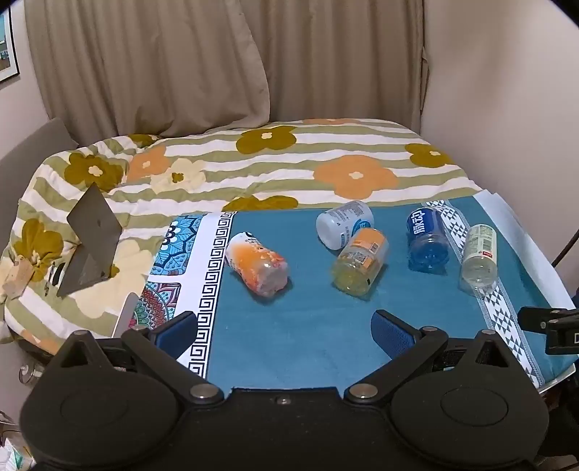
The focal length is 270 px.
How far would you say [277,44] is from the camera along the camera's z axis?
3.539ft

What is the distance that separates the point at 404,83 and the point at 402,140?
0.474 m

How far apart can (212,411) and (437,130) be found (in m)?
1.537

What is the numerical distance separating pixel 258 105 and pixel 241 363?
1251mm

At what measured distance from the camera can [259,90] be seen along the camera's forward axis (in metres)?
1.142

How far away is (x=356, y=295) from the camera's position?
1.196ft

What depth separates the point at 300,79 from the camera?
123.4 centimetres

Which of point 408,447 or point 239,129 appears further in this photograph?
point 239,129

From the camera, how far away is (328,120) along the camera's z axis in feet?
4.195

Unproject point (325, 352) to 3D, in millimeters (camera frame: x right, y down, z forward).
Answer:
(50, 123, 313)

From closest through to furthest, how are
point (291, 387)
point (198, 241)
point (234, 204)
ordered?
point (291, 387) → point (198, 241) → point (234, 204)

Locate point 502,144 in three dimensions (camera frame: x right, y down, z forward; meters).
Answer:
(0.844, -0.418, 0.733)

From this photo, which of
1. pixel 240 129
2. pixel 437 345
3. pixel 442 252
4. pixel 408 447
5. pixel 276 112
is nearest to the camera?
pixel 408 447

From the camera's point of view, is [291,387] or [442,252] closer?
[291,387]

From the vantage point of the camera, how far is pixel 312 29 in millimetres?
1018

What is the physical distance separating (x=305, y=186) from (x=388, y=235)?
0.485 meters

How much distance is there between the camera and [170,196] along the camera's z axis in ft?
2.985

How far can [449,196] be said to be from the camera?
2.413ft

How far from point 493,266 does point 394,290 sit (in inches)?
6.27

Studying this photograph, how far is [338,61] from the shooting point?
115.2 centimetres

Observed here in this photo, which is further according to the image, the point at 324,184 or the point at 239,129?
the point at 239,129

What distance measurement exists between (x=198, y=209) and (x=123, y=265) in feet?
0.994

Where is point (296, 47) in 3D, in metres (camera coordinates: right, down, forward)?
(0.058, -1.044, 1.093)
